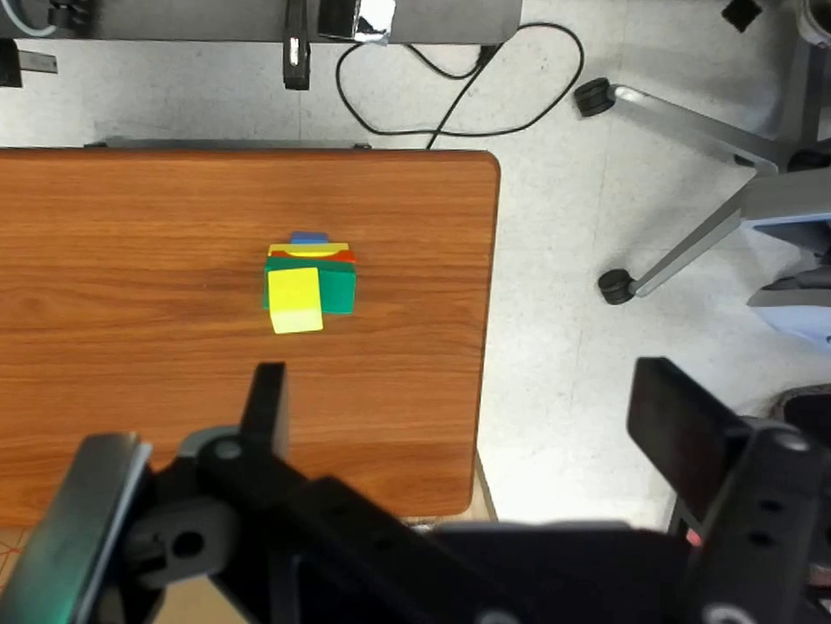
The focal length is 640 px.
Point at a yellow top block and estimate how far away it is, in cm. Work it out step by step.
Pixel: (291, 282)
Endpoints: (292, 268), (297, 332)
Apparent size = sqrt((297 - 292)^2 + (332 - 268)^2) = 64 px
Actual size ≈ 3.7 cm
Depth = focal length * actual size / apparent size = 640 * 3.7 / 64 = 37.0 cm
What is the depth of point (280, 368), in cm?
14.3
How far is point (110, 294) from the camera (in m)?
0.522
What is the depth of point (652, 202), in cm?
125.0
